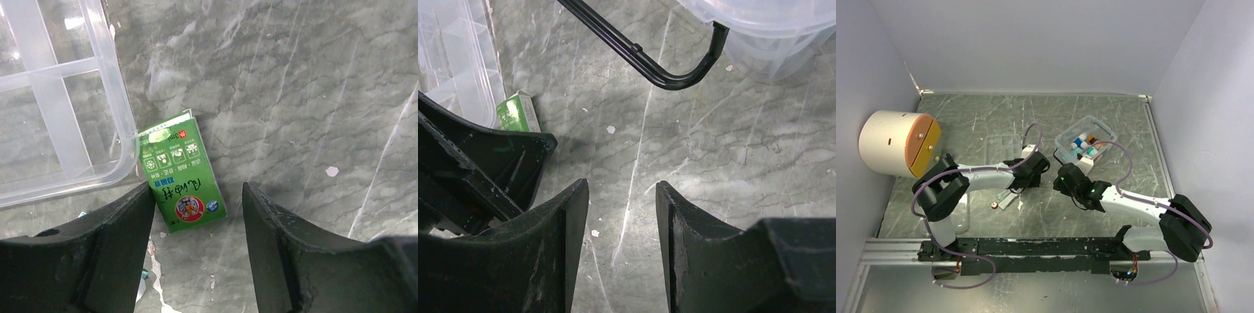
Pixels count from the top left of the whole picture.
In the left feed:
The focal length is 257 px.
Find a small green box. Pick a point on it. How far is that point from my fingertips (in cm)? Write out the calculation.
Where the fingertips would meet: pixel (210, 190), depth ≈ 14.9 cm
Small green box: pixel (180, 172), depth ≈ 13.2 cm
Ahead = object depth − fingertip depth = 13.2 − 14.9 = -1.7 cm
Right of the fingertips ≈ -1.6 cm
Down from the fingertips ≈ -1.1 cm
Straight-line distance = √(ahead² + right² + down²) = √((-1.7)² + (-1.6)² + (-1.1)²) = 2.6 cm
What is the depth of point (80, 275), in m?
0.065
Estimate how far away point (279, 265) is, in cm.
7.2
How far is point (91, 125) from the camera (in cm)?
14.4
